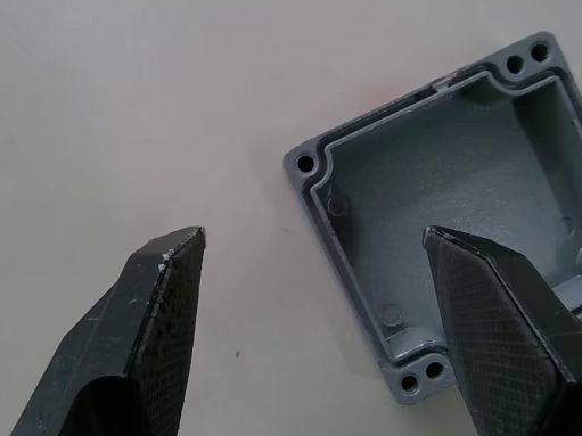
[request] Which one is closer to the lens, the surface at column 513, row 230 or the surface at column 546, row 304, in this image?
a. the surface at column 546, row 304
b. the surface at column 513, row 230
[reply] a
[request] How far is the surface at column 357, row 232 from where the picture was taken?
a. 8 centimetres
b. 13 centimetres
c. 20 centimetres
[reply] b
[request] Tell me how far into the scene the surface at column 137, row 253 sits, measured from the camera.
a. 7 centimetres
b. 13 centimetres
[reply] a
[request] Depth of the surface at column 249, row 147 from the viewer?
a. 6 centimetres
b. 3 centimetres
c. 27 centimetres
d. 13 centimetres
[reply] d
